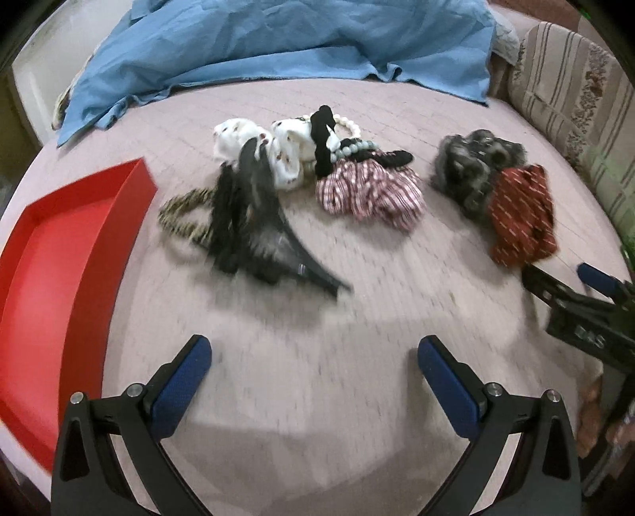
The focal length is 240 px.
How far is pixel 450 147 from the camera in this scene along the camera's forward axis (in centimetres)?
14.6

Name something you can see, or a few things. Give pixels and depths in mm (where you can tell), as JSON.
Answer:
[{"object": "black comb clip", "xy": [254, 222]}, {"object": "leopard-print band", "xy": [185, 216]}, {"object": "grey scrunchie", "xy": [472, 167], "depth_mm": 139}, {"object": "crumpled blue cloth", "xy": [278, 44]}, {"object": "white patterned scrunchie", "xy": [258, 147], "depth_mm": 130}, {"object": "striped pink scrunchie", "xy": [369, 191], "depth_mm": 138}]

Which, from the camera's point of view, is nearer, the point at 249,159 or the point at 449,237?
the point at 249,159

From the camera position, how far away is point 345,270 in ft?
0.448

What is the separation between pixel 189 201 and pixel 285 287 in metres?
0.097

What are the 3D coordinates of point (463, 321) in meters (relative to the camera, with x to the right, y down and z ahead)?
(0.085, 0.032, 0.120)

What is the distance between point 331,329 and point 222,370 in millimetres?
58

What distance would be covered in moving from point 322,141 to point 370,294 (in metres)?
0.092

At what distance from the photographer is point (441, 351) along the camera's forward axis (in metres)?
0.088

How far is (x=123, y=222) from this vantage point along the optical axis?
0.127m

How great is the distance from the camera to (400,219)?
13.9 centimetres

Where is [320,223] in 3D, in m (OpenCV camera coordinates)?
(0.003, -0.027, 0.154)

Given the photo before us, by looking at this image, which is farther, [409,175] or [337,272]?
[409,175]

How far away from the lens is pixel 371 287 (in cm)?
13.1

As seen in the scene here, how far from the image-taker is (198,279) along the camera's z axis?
0.131 meters

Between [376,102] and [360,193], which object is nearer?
[360,193]

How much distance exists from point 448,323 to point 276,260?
0.099m

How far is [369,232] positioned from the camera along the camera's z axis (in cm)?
15.1
